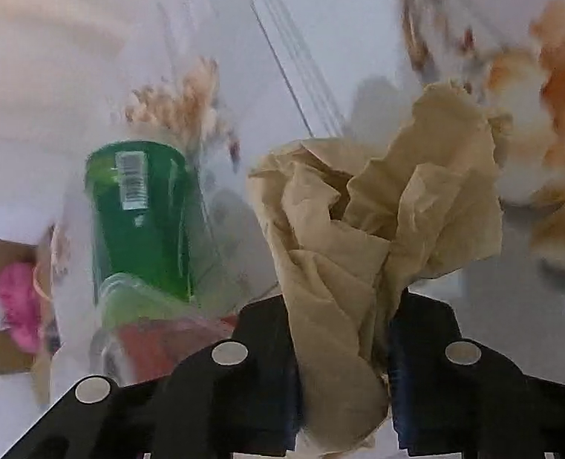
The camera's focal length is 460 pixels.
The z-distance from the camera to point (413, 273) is 0.091 meters.
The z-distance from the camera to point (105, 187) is 0.231 meters.
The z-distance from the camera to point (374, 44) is 0.181 meters.
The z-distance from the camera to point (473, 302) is 0.139 meters.
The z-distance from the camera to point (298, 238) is 0.097 meters.
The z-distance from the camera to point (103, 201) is 0.230 meters.
